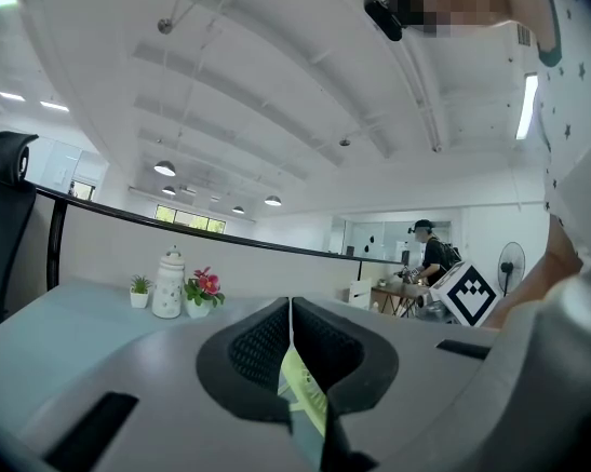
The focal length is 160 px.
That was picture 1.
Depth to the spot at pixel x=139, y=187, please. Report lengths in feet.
About 13.5 ft from the camera.
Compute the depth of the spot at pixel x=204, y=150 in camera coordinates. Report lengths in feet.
It's about 13.7 ft away.
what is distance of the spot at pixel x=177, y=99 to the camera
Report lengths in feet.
Roughly 7.6 ft from the viewpoint.
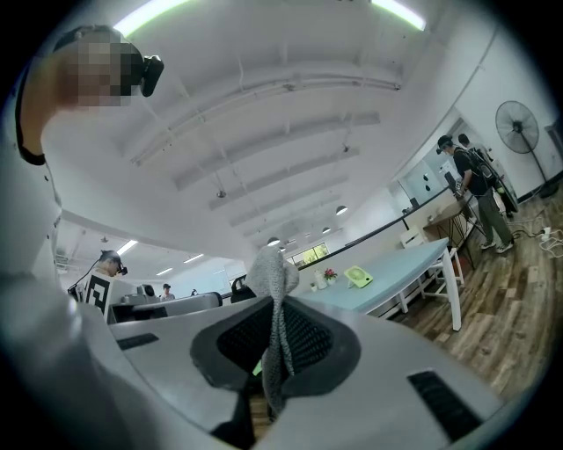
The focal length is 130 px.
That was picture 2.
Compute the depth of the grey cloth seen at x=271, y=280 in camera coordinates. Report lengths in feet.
0.4 ft.
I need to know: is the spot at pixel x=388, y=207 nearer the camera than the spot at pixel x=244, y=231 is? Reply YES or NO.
YES
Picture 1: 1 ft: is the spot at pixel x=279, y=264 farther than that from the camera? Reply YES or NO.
YES
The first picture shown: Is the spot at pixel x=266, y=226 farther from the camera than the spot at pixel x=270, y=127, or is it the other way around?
The spot at pixel x=266, y=226 sits farther back.
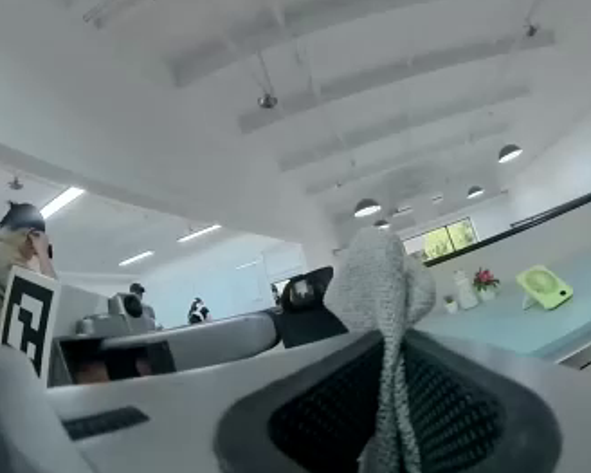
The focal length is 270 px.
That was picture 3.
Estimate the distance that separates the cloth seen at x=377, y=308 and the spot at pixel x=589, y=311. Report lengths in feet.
Around 2.5 ft.
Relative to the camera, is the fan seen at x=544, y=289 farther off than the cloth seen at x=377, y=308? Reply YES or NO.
YES
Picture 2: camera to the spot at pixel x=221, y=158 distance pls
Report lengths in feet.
Its depth is about 8.4 ft.
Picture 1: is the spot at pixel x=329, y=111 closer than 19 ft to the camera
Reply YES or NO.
YES
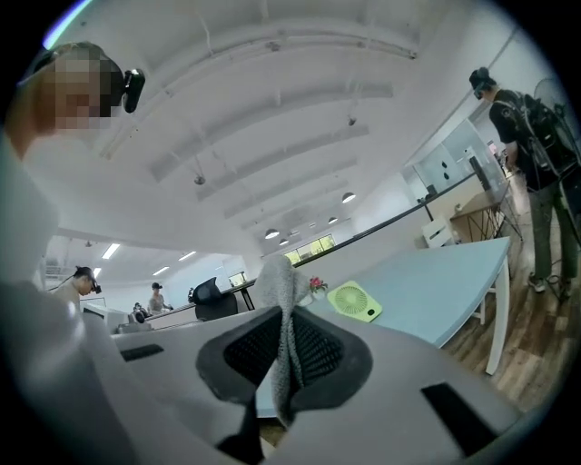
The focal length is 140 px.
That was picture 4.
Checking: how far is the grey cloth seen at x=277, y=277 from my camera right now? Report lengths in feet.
It's roughly 0.4 ft from the lens.
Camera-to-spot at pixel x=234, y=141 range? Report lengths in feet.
7.9 ft or so.
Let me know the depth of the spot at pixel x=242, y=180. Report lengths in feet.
Roughly 12.0 ft.
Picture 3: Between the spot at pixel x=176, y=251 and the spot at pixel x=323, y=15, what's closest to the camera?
The spot at pixel x=323, y=15 is closer.
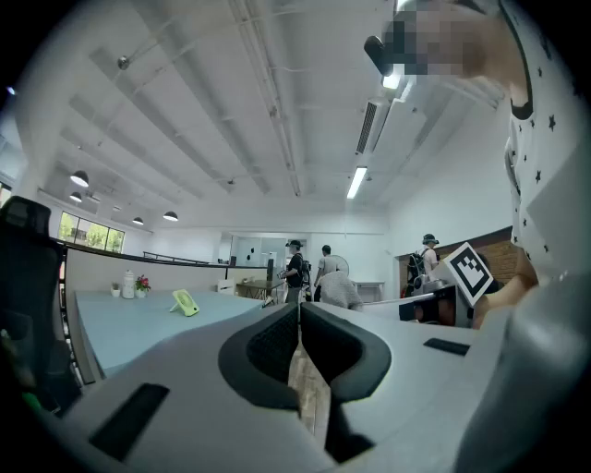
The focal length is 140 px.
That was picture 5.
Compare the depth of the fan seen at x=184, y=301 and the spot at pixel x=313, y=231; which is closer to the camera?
The fan seen at x=184, y=301.
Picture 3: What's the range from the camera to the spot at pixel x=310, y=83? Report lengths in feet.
It's 11.0 ft away.
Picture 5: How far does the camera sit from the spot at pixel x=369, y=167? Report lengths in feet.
Close to 9.4 ft.
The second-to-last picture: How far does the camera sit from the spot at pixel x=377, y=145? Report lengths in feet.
I'd estimate 11.7 ft.
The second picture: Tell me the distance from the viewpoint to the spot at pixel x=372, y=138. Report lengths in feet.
11.2 ft.
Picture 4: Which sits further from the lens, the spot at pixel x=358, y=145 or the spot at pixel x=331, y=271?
That's the spot at pixel x=358, y=145.
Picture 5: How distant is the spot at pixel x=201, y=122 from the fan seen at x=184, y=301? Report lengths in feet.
The distance is about 11.1 ft.
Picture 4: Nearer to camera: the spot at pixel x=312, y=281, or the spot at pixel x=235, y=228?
The spot at pixel x=312, y=281 is the nearer one.
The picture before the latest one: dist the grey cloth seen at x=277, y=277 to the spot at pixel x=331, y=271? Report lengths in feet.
That's roughly 3.1 ft.
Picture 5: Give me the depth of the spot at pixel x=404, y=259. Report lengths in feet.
Approximately 10.9 ft.
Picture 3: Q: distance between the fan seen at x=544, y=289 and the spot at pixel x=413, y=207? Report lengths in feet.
approx 22.0 ft
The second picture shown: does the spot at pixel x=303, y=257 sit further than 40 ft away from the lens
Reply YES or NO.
NO
